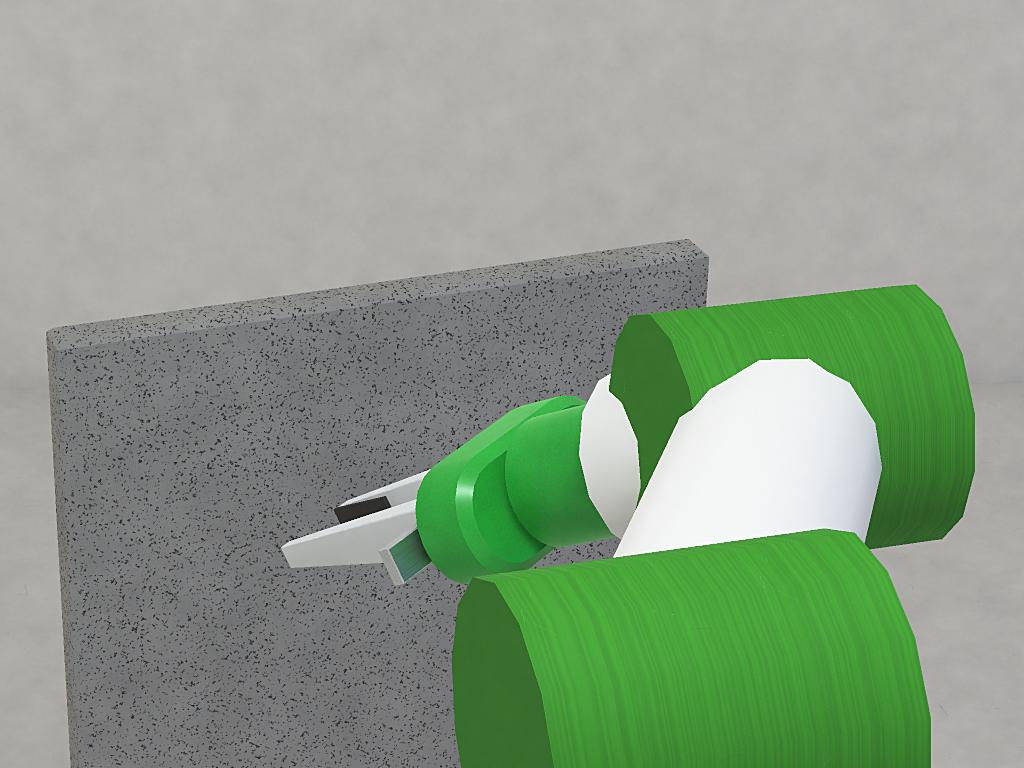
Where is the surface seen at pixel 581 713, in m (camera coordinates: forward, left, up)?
(0.693, -0.018, -0.083)

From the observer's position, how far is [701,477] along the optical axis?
838 millimetres

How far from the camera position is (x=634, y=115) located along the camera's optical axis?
131.84 inches

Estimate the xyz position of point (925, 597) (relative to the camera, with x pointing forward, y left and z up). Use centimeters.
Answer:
(304.6, -46.0, -23.8)

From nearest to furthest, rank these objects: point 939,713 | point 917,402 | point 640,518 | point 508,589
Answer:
point 508,589 → point 640,518 → point 917,402 → point 939,713

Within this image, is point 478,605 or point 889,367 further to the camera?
point 889,367

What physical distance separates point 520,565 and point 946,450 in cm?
18.6

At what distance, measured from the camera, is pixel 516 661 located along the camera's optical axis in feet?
2.330

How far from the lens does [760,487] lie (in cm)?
82.7

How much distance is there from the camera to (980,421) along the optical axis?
344.1 cm

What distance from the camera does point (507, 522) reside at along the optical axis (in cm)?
106.2

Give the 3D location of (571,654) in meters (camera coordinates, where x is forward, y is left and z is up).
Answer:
(0.700, -0.015, -0.069)

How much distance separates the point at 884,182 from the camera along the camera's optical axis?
3.409m

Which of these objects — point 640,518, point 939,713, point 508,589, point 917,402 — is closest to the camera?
point 508,589

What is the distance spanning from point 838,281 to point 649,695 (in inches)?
110.23

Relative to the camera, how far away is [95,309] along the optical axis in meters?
3.418

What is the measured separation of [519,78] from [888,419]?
239.7 centimetres

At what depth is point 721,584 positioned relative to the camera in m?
0.724

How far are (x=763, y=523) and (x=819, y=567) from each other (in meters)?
0.069

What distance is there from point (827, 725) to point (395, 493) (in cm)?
47.4

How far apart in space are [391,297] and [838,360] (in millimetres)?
986
